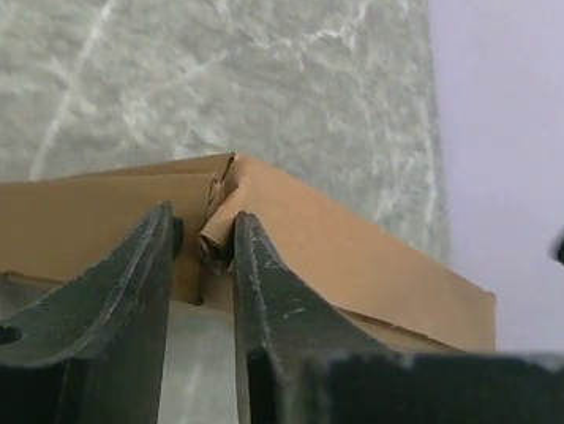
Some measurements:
Straight-line distance, the surface at 370,181 to the surface at 438,312? [mm] 241
How far from the camera would you say the surface at 128,32 is? [mm] 285
I'd like the distance from the camera to the surface at 256,241. [mm] 121
From the camera's point of view, is the surface at 438,312 or the surface at 365,298 farther away? surface at 438,312
